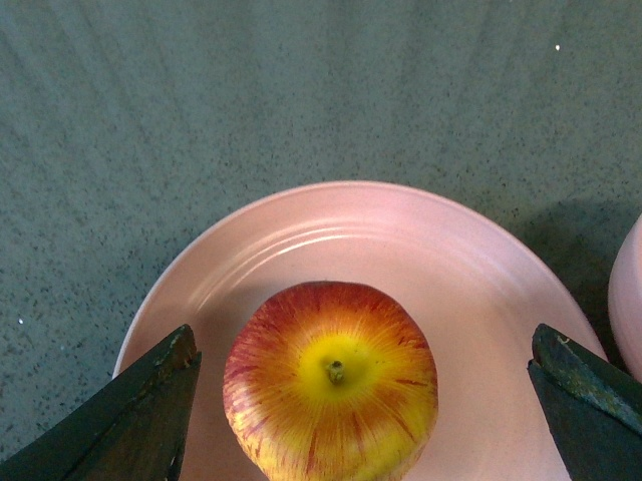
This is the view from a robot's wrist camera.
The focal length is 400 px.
**Provide the 3D position vector of the apple in the camera's frame, axes x right, y up, z backward, in cm.**
(0.3, -3.8, -11.9)

